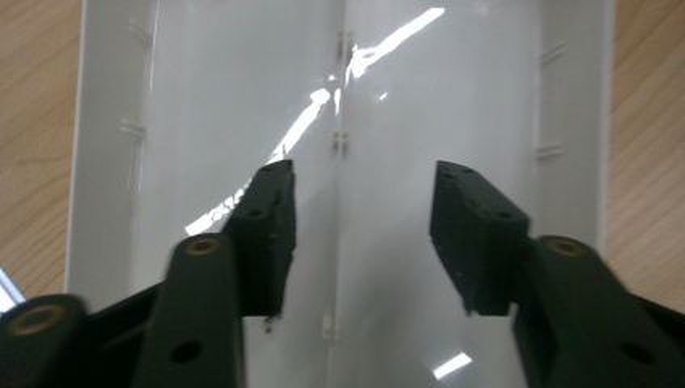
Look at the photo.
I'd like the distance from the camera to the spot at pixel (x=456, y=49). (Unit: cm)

around 14.3 centimeters

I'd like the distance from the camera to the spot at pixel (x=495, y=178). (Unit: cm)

around 14.3 centimeters

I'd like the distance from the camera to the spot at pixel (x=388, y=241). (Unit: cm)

around 14.2 centimeters

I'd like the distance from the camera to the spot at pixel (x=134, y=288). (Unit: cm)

around 14.1 centimeters

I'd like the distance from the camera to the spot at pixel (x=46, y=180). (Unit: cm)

around 14.1 centimeters

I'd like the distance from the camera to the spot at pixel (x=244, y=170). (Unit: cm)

around 14.2 centimeters

